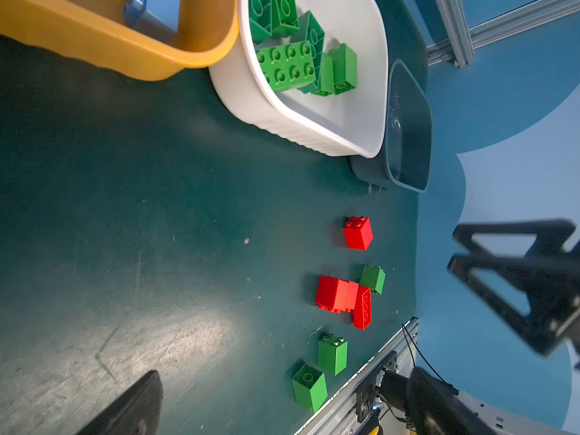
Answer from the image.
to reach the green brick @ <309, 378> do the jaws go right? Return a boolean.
true
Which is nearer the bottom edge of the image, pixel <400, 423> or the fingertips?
Pixel <400, 423> is nearer the bottom of the image than the fingertips.
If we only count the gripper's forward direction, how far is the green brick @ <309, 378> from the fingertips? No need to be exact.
About 15 centimeters, forward only.
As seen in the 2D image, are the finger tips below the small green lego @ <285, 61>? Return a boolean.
True.
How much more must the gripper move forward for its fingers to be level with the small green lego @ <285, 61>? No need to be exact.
21 centimeters along the approach axis.
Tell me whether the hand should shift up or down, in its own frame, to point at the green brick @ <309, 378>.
Go down.
